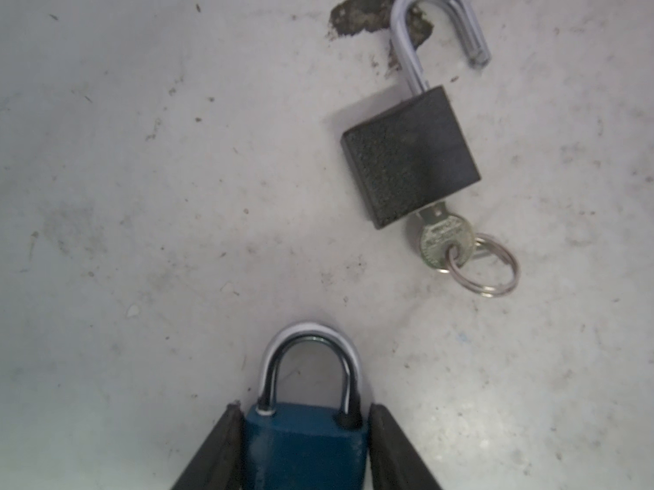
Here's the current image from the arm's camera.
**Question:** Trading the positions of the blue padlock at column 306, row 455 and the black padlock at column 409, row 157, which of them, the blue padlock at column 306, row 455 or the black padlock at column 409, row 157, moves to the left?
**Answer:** The black padlock

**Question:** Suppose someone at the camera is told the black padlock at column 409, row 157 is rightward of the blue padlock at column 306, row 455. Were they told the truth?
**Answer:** Yes

